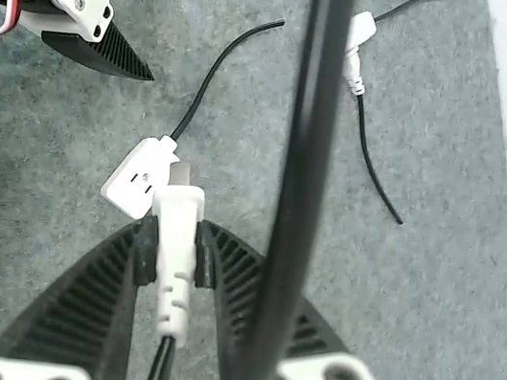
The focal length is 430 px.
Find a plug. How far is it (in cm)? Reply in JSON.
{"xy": [144, 171], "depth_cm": 28.0}
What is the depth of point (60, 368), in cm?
7.5
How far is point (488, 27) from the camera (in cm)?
41.8
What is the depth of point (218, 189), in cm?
31.3
